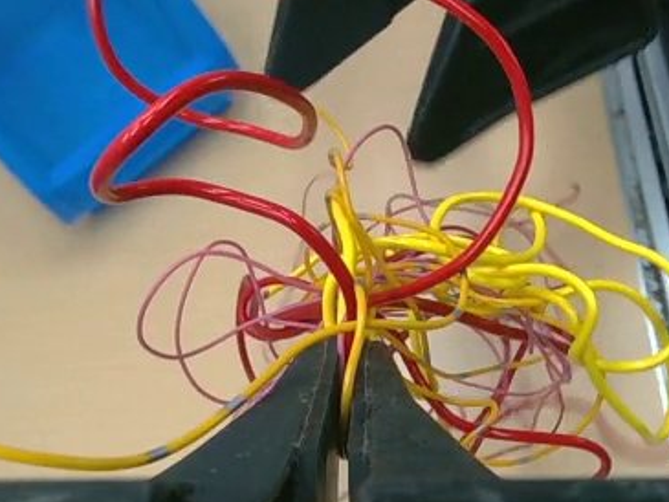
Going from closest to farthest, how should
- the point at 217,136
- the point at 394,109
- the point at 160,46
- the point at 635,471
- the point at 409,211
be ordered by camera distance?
the point at 635,471 → the point at 409,211 → the point at 394,109 → the point at 217,136 → the point at 160,46

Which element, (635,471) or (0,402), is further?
(0,402)

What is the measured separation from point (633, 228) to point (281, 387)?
0.328 metres

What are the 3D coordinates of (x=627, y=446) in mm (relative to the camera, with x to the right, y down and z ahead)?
(141, 94, 334)

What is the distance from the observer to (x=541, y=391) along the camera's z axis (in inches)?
13.95

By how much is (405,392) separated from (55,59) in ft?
1.861

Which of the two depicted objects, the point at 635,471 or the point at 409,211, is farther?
the point at 409,211

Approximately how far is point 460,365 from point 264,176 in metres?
0.186

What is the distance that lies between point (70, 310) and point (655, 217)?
0.362m

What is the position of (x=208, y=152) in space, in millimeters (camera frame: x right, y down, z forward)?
(-86, -67, 502)

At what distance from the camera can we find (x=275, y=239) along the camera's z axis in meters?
0.451

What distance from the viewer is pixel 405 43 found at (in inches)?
19.62

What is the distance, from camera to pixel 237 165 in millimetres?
488

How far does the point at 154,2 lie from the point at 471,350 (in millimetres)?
315

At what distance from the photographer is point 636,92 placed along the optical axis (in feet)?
1.416

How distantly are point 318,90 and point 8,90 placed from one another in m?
0.264

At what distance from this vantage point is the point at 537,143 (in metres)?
0.429

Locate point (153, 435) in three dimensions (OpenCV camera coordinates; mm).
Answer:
(-103, 105, 410)

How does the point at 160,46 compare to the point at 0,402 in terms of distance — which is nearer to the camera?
the point at 0,402

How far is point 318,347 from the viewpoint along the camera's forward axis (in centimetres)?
13.5

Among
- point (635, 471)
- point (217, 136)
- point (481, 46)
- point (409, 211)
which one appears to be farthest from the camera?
point (217, 136)

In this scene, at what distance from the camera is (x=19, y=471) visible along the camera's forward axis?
42.4cm

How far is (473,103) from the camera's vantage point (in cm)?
20.5
